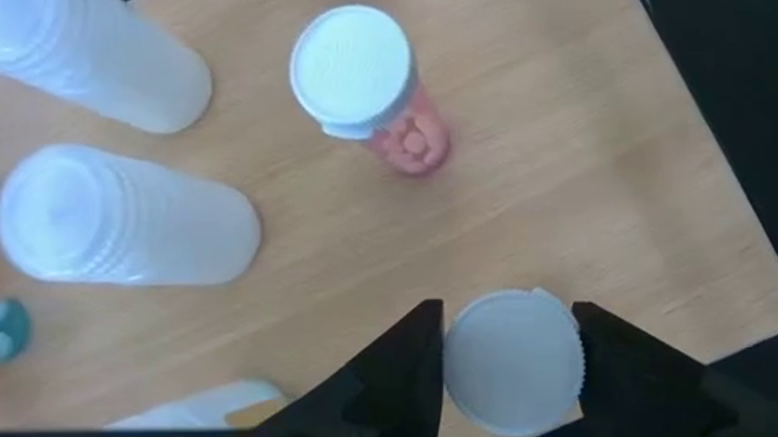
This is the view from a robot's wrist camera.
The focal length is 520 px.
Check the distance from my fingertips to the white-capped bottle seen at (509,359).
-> 14 mm.
